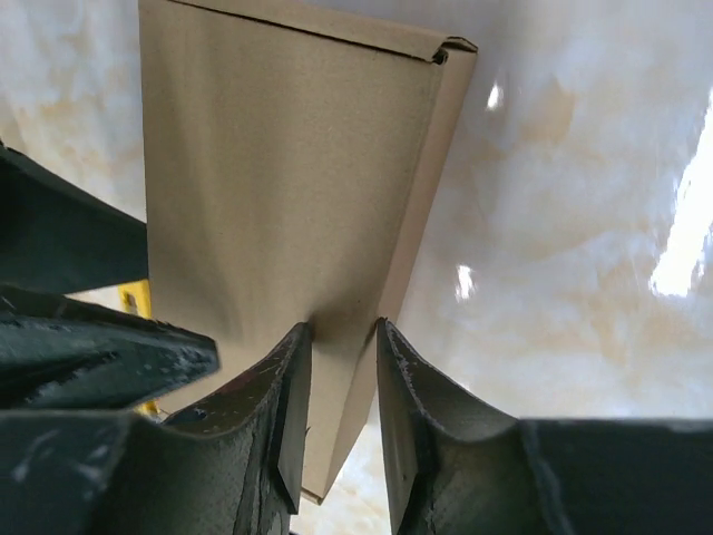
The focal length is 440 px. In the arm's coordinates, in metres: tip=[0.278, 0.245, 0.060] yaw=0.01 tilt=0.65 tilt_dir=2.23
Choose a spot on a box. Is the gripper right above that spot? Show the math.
Box: pixel (301, 122)
Going straight down, the gripper lands at: (345, 330)
Gap right in the picture: about -0.008 m
Gap up in the picture: about 0.067 m
Picture right, in the arm's axes = (cos(yaw), sin(yaw)) = (cos(0.01), sin(0.01)) = (1.000, 0.010)
Picture up, in the arm's axes = (-sin(yaw), cos(yaw)) = (-0.010, 1.000)
Move = gap right * picture right + gap up * picture up = -0.008 * (1.000, 0.010) + 0.067 * (-0.010, 1.000) = (-0.009, 0.067) m
Goal = tip + move = (0.278, 0.245) + (-0.009, 0.067) = (0.269, 0.312) m
Distance to move = sqrt((-0.009)^2 + 0.067^2) = 0.068 m
Lined up (within 0.02 m)? 0.068 >= 0.02, so no
